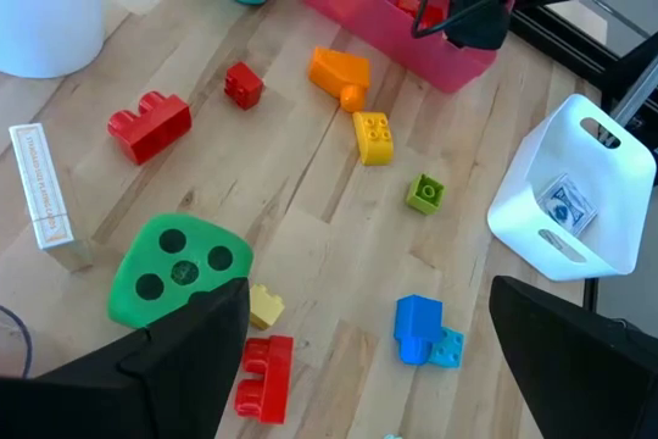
Q: Are the parallel jaws to the right of the red die at x=244, y=85? Write 1 for yes and 0 for no.
A: 1
Q: i need to know: does the pink bin at x=447, y=65 go farther from the camera or closer to the camera when it's moved to the green die at x=187, y=256?
A: Closer
Q: Using the red die at x=244, y=85 as the anchor, say whether the blue brick at x=447, y=349 is right or left of it in the image.
A: Right
